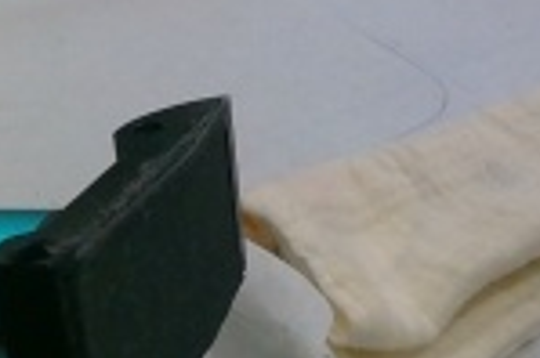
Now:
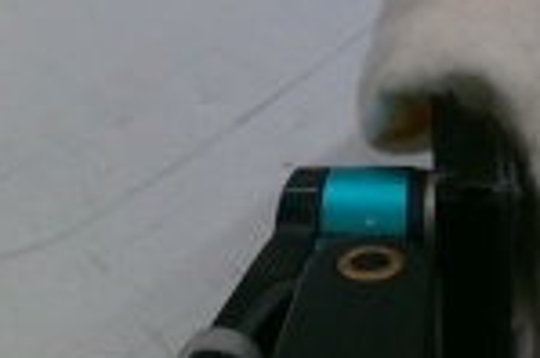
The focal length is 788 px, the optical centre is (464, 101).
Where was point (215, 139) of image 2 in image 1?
hidden
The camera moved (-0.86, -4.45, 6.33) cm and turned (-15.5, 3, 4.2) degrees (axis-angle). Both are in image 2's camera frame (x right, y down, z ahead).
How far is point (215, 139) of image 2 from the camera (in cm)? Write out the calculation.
Match in image 1: hidden, so can't triangulate
Estimated depth ≈ 18.5 cm
